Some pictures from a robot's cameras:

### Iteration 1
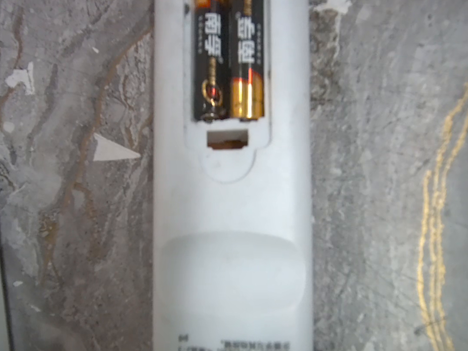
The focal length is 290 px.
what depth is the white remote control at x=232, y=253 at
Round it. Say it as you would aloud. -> eight centimetres
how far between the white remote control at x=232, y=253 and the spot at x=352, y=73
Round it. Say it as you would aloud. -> seven centimetres

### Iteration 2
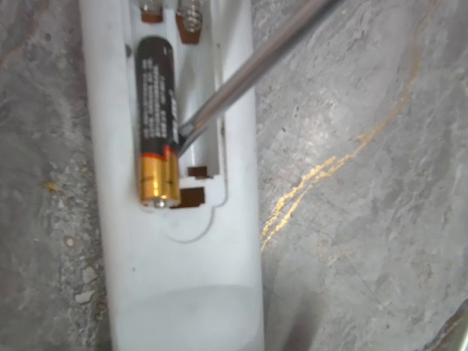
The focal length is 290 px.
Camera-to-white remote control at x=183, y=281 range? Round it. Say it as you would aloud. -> eight centimetres
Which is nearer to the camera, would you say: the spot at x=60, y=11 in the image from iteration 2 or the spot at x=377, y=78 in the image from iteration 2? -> the spot at x=60, y=11 in the image from iteration 2
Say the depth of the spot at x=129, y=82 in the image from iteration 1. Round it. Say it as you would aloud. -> eleven centimetres
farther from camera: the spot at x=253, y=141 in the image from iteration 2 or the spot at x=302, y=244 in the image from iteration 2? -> the spot at x=302, y=244 in the image from iteration 2
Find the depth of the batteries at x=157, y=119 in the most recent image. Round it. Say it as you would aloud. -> eight centimetres
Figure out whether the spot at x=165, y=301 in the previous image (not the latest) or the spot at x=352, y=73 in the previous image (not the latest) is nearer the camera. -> the spot at x=165, y=301 in the previous image (not the latest)
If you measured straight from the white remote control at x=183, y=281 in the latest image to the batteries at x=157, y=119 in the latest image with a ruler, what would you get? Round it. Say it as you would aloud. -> four centimetres
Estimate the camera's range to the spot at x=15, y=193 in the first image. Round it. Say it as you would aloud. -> twelve centimetres
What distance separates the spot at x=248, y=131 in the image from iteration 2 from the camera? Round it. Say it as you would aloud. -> nine centimetres
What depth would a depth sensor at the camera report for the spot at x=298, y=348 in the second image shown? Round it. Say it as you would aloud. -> eleven centimetres
